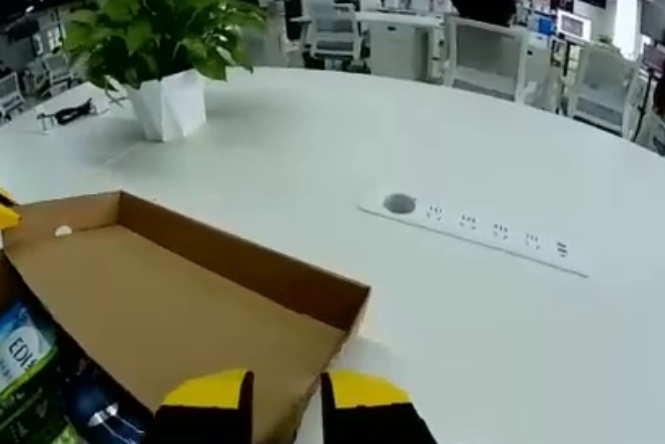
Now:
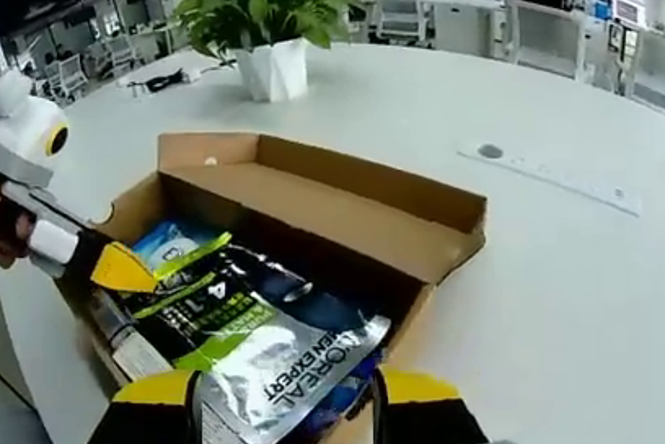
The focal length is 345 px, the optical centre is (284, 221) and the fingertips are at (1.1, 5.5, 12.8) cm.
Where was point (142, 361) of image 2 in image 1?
out of view
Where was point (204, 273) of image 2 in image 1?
[35, 389]
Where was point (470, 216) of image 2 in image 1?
[349, 308]
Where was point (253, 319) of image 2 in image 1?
out of view
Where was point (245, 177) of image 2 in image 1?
[100, 251]
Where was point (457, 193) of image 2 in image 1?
[336, 282]
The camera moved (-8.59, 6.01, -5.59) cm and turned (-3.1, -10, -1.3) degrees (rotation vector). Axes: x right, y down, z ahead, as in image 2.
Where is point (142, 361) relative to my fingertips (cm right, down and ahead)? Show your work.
Same point in image 1: out of view, so can't triangulate
Depth ≈ 20.0 cm
Right of the camera ≈ -9.4 cm
Down from the camera ≈ 9.2 cm
Offset = (right, down, depth) - fingertips = (-9.4, 9.2, 20.0) - (1.1, 5.5, 12.8) = (-10.5, 3.7, 7.2) cm
If I closed now, would that point be between the fingertips? no
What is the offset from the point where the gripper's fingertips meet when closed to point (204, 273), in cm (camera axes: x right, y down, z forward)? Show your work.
Same point in image 1: (35, 389)
Lens distortion: too large to triangulate
Depth ≈ 25.9 cm
Right of the camera ≈ -6.2 cm
Down from the camera ≈ 4.0 cm
Offset = (right, down, depth) - fingertips = (-6.2, 4.0, 25.9) - (1.1, 5.5, 12.8) = (-7.3, -1.5, 13.1) cm
If I closed now, would that point be between the fingertips? no
